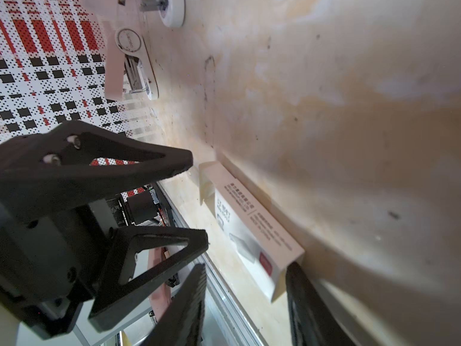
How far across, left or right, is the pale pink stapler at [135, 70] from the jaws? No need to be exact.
For the pale pink stapler at [135, 70]: 112 millimetres left.
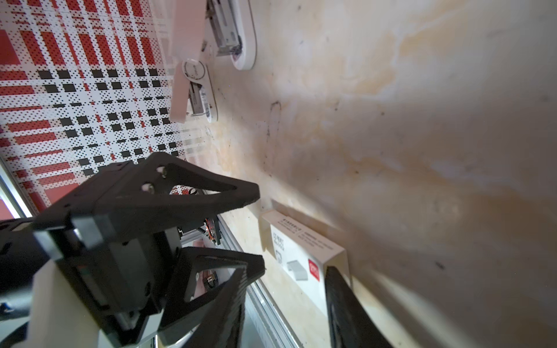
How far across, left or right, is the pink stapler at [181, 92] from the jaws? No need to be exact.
For the pink stapler at [181, 92]: 108 millimetres left.
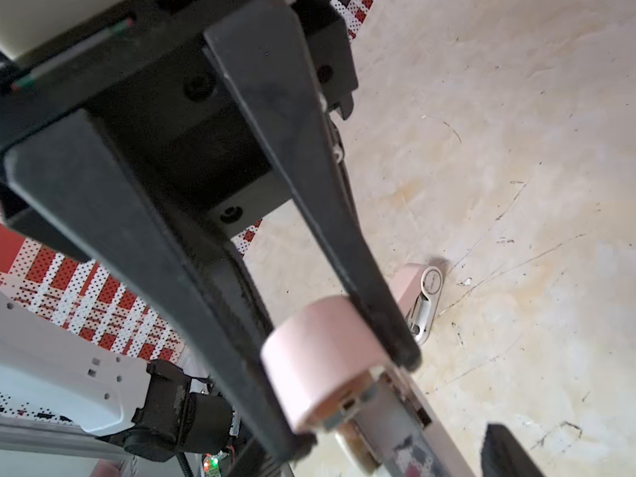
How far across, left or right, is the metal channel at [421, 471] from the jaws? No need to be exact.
For the metal channel at [421, 471]: 10 millimetres right.
